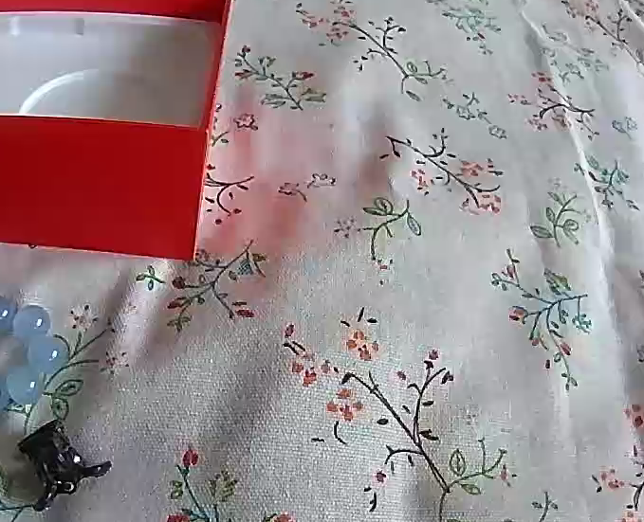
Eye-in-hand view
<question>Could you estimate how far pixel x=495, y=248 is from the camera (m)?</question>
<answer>I'd estimate 0.230 meters.</answer>
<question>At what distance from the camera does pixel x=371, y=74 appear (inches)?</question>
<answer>Somewhere near 11.0 inches.</answer>
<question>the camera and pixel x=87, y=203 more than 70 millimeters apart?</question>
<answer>yes</answer>
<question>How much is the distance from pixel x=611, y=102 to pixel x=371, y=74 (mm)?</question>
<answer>Roughly 163 millimeters in a straight line.</answer>
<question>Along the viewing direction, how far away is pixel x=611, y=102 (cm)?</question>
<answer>32.7 centimeters.</answer>
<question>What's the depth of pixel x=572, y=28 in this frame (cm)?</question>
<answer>I'd estimate 36.9 centimeters.</answer>
